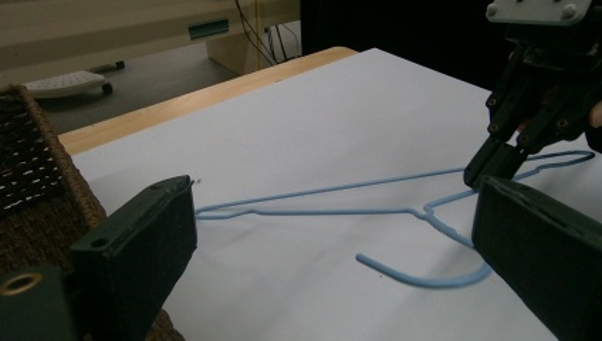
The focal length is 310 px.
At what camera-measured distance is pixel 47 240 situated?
11.13 inches

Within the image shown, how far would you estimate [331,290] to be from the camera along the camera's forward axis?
10.33 inches

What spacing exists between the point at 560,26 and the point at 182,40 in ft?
4.983

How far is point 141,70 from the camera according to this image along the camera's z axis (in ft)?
6.215

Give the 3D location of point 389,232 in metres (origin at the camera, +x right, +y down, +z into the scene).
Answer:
(0.089, 0.062, 0.311)

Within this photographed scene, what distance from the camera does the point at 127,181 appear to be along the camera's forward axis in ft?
1.152

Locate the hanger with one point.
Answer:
(320, 210)

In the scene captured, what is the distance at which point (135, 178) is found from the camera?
35.4 centimetres

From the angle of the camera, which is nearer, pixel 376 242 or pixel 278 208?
pixel 376 242

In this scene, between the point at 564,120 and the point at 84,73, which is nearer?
the point at 564,120

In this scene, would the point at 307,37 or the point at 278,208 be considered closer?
the point at 278,208

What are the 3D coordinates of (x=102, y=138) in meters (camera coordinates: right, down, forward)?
(-0.284, -0.046, 0.438)

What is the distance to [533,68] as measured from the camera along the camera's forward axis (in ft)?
0.735

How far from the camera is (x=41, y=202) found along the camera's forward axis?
317mm

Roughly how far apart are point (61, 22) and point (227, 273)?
1.318 metres

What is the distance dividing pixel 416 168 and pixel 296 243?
190 millimetres

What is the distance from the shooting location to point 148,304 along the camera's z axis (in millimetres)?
70

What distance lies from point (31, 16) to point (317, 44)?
1.071 m
